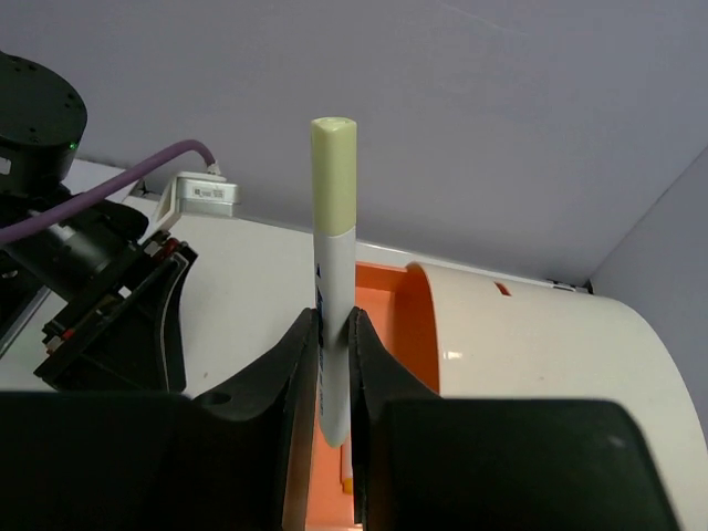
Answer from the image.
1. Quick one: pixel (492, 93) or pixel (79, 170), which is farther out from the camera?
Pixel (79, 170)
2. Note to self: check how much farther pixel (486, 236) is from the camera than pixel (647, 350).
16.0 in
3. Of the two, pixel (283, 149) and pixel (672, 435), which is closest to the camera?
Pixel (672, 435)
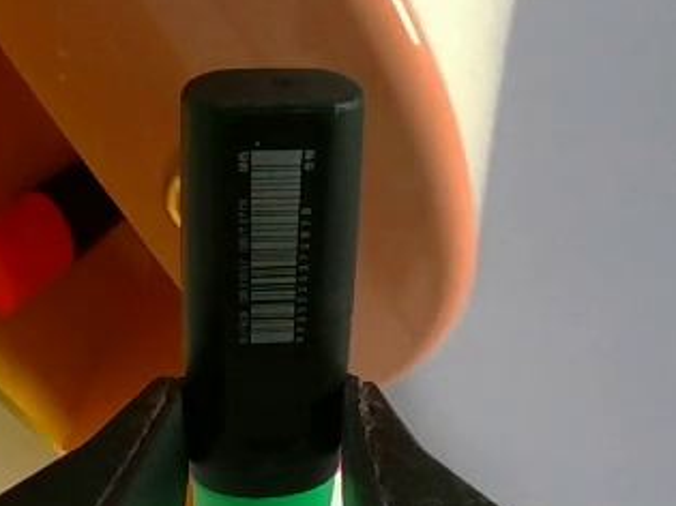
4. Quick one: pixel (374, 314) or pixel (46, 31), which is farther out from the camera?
Pixel (374, 314)
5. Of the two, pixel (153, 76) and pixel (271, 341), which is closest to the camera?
Pixel (271, 341)
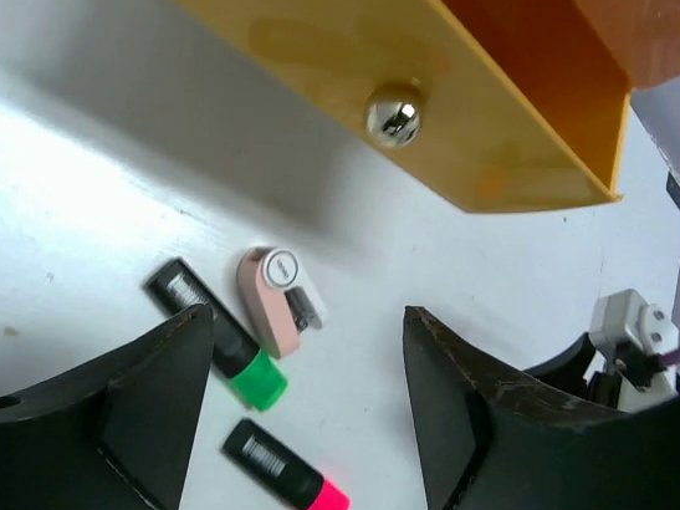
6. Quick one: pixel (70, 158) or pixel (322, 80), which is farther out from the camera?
Pixel (70, 158)
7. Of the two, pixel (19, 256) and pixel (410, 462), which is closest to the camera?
Pixel (19, 256)
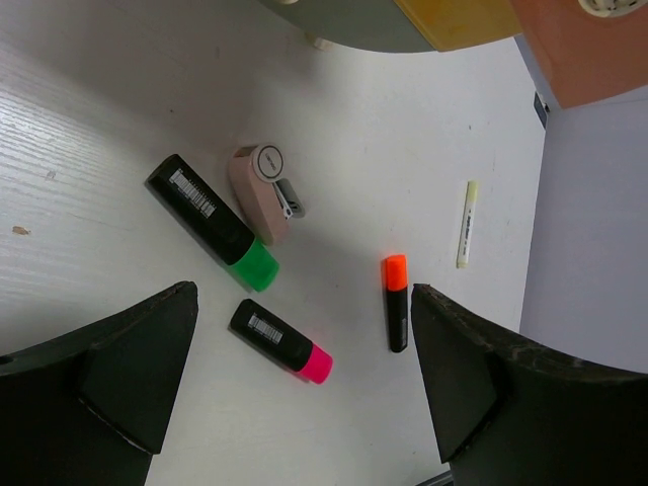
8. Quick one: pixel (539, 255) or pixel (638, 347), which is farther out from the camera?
Pixel (539, 255)
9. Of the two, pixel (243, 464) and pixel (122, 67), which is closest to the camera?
Pixel (122, 67)
